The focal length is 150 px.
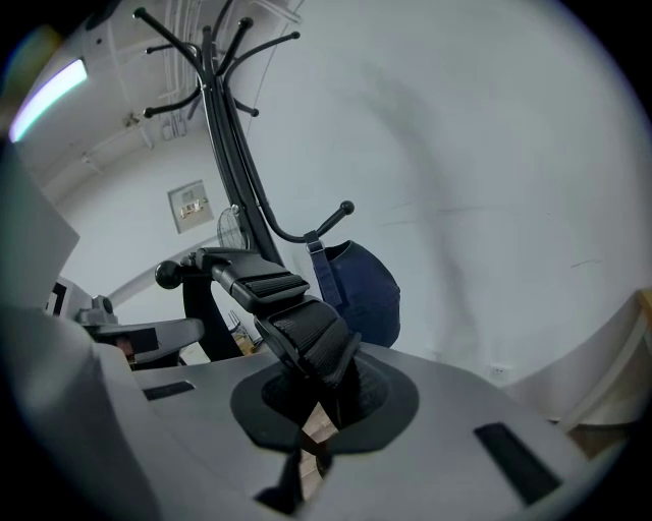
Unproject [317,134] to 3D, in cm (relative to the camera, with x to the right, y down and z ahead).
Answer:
(-4.5, -54.8, 56.0)

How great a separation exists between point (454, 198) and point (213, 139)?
0.516 metres

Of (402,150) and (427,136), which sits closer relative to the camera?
(427,136)

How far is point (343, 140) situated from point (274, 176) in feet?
2.427

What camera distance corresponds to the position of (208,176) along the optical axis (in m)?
1.587

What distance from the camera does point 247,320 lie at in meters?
1.922

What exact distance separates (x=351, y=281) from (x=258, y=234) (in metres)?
0.134

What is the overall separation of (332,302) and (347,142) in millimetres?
563

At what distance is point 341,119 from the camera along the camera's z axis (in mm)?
442

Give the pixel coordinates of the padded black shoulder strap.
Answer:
(296,327)

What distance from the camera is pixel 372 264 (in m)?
0.201

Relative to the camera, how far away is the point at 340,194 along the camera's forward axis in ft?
2.021

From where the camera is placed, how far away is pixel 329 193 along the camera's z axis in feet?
2.184

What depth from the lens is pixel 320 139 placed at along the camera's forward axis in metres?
0.561

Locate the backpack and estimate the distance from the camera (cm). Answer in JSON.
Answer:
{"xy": [360, 289], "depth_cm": 18.3}

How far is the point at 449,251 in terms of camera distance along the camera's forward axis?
374 millimetres

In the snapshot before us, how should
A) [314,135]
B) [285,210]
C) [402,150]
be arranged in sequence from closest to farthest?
[402,150], [314,135], [285,210]

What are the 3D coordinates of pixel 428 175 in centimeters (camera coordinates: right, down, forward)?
(26.7, -22.7, 33.7)

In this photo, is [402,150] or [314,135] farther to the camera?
[314,135]

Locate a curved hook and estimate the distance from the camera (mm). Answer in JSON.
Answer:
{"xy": [344, 209], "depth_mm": 213}
